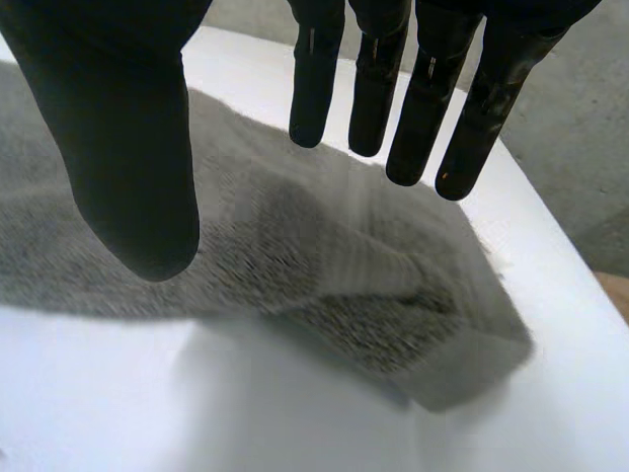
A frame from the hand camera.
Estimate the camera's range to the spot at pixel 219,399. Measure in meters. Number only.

0.146

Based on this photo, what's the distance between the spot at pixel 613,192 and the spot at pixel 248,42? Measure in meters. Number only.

0.691

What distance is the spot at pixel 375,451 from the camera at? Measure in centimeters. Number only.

14.4

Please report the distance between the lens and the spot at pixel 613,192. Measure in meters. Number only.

0.721

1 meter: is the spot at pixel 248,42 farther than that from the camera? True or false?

false

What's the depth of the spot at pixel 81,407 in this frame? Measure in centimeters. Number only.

13.3

